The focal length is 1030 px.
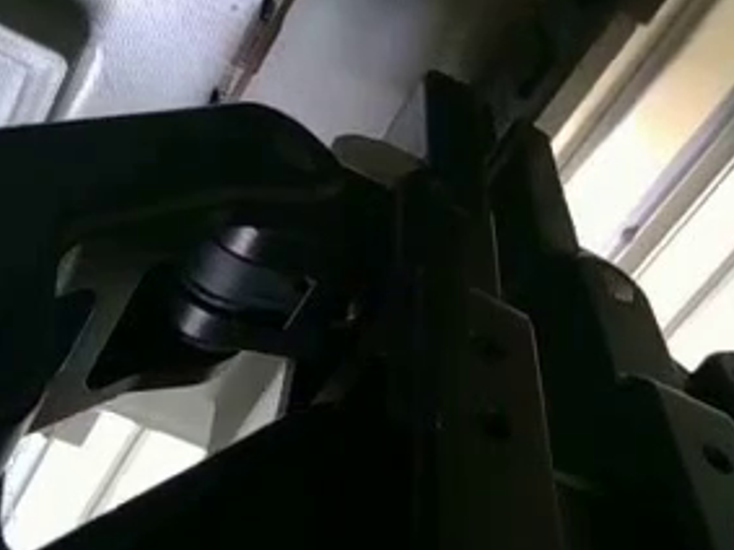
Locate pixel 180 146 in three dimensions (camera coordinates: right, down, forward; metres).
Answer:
(-0.019, -0.013, 0.104)

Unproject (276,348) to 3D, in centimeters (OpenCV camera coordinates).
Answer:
(-1.0, 0.8, 11.2)

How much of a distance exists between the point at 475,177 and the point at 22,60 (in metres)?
0.07

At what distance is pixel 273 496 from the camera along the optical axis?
0.08 meters

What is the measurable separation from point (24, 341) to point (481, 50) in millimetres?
100

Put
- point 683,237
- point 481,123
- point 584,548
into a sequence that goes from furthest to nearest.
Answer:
point 683,237 > point 481,123 > point 584,548

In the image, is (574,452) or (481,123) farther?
(481,123)

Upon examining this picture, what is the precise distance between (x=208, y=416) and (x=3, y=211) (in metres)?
0.11

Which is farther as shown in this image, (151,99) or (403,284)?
(151,99)

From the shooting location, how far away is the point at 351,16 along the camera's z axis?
6.12 inches

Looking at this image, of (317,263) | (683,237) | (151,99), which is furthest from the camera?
(683,237)

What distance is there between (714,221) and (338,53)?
7.6 cm

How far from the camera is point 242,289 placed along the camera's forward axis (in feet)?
0.36

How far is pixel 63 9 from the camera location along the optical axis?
153 mm

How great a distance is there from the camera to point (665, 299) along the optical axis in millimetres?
193

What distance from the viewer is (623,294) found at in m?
0.11

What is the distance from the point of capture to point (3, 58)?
5.87 inches

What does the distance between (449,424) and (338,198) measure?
0.04 meters

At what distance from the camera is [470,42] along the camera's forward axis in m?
0.16

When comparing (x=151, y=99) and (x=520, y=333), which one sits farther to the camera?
(x=151, y=99)

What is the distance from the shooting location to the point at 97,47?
0.515ft

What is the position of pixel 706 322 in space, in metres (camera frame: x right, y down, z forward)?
(0.066, 0.009, 0.196)

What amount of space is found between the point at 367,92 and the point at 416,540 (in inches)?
4.15
